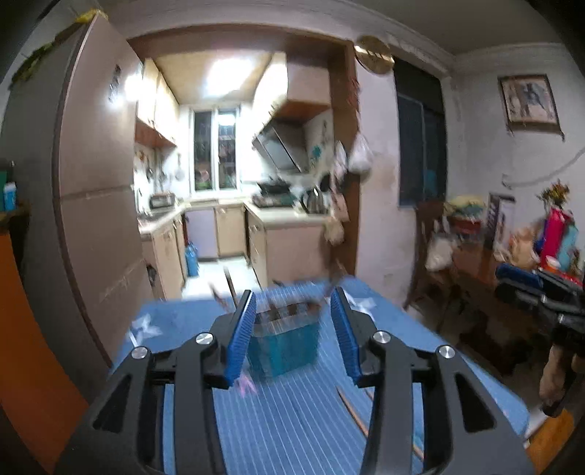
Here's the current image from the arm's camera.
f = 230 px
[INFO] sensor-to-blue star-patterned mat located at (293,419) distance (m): 0.28
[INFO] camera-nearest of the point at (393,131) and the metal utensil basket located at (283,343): metal utensil basket located at (283,343)
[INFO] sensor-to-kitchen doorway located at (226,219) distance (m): 2.81
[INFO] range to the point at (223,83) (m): 2.13
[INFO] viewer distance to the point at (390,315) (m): 0.57
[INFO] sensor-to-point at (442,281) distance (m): 1.41
